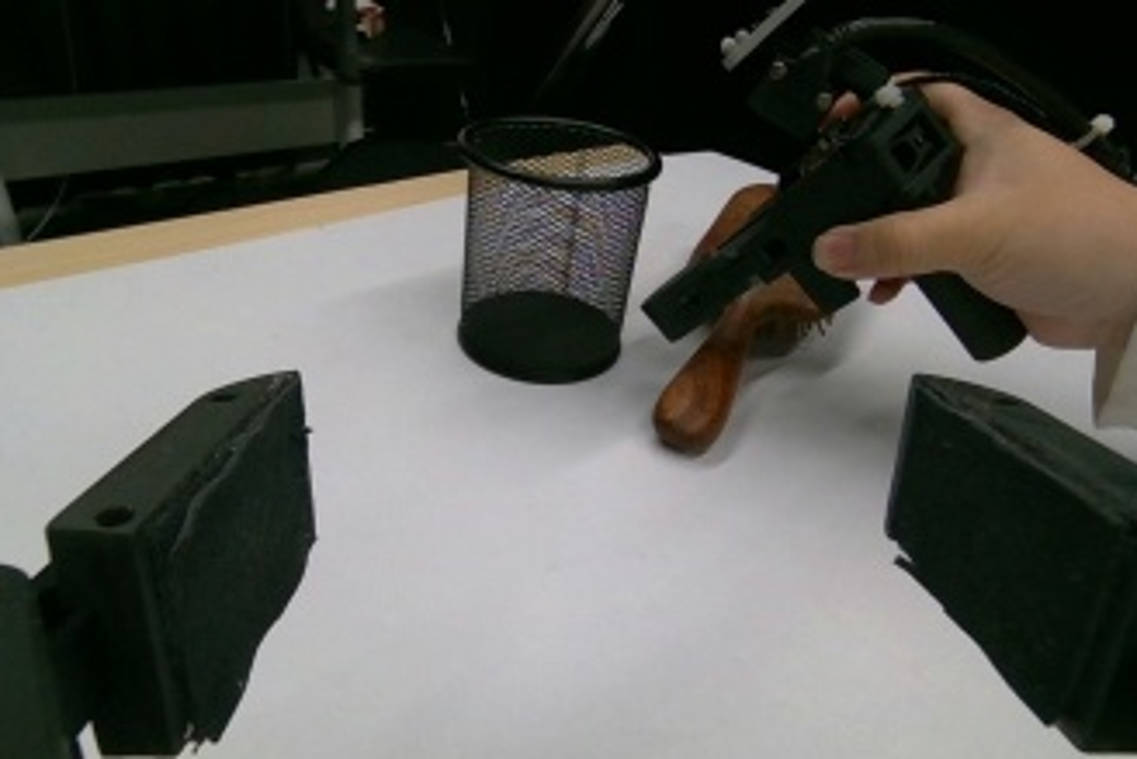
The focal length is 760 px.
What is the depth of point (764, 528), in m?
0.294
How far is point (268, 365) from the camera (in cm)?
34.5
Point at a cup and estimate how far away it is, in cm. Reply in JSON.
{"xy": [521, 285], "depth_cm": 32.8}
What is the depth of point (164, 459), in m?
0.074
